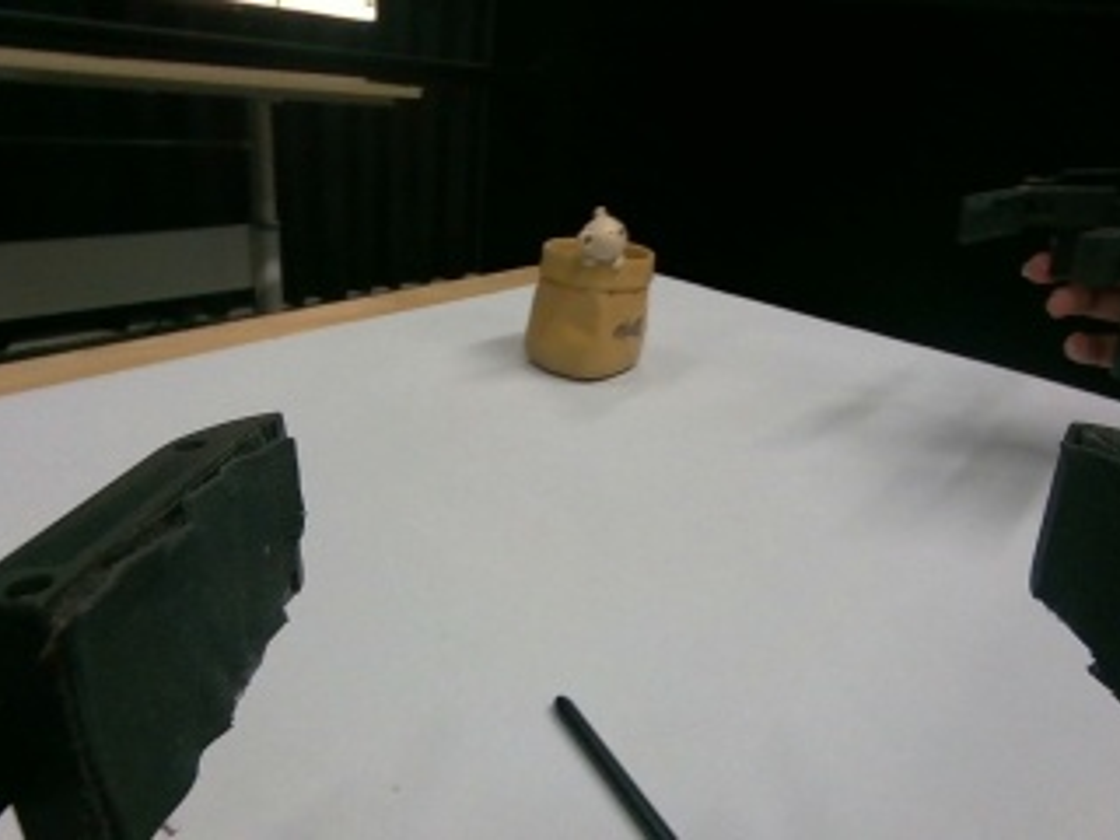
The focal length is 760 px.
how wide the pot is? 2.8 inches
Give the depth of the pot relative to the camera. 18.7 inches
